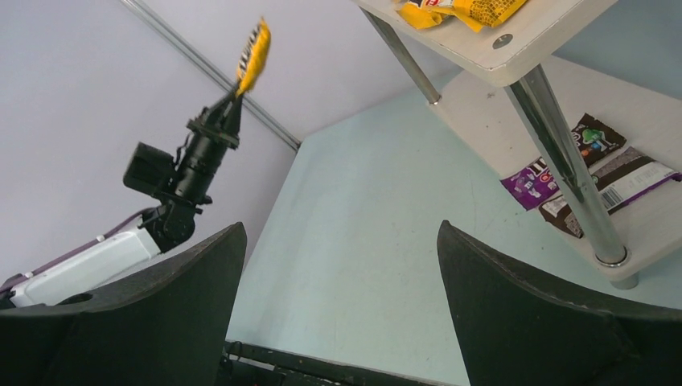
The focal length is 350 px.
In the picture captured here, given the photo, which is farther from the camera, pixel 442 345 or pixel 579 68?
pixel 579 68

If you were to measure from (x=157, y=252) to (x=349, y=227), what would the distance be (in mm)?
392

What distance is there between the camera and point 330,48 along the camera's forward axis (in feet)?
3.008

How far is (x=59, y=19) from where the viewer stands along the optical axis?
83.4cm

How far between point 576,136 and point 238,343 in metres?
0.779

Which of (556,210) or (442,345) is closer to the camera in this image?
(556,210)

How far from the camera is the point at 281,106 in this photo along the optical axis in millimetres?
1154

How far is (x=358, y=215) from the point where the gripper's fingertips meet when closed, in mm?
637

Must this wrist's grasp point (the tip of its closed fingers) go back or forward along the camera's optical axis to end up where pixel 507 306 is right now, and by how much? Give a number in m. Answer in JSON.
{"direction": "back", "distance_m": 0.061}

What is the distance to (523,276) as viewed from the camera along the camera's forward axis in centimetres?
9.0

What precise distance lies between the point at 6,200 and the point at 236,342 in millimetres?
567

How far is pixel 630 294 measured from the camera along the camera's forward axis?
0.380 meters

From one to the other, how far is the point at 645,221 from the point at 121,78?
3.646 feet

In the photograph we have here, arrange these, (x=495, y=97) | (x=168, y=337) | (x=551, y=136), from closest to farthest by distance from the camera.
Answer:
(x=168, y=337) < (x=551, y=136) < (x=495, y=97)

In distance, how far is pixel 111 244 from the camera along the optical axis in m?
0.503

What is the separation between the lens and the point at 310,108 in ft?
3.689

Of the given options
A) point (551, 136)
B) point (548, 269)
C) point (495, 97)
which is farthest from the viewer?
point (495, 97)

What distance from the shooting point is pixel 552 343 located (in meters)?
0.070

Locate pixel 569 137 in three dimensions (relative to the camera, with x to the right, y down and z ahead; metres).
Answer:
(0.165, -0.040, 0.250)

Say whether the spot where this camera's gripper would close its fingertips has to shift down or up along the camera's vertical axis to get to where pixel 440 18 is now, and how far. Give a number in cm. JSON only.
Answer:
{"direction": "up", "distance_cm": 15.0}

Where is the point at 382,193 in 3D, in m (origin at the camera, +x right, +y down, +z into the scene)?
(0.086, 0.001, 0.772)

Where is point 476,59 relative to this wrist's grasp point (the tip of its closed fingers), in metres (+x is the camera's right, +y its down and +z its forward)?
(0.085, -0.101, 0.067)

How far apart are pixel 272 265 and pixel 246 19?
2.150 ft

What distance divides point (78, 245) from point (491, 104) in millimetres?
926

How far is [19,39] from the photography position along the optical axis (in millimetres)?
775

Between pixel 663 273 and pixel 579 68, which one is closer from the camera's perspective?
pixel 663 273

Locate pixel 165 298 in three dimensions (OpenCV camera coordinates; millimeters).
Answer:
(-41, 25, 80)
